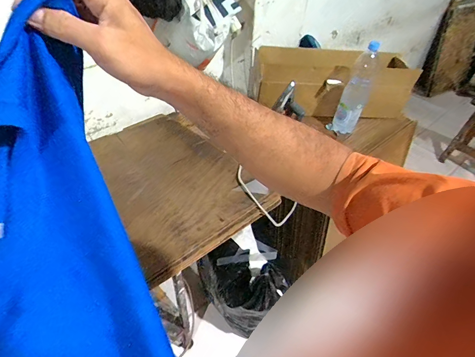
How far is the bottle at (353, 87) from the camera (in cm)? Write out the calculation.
Edge pixels: (379, 42), (337, 134)
Physical span ~ 38.6 cm
Span in the image = sqrt((379 - 337)**2 + (134 - 42)**2) = 101 px
Focal length ~ 310 px
Depth = focal length * physical span / span in the image = 310 * 38.6 / 101 = 118.5 cm
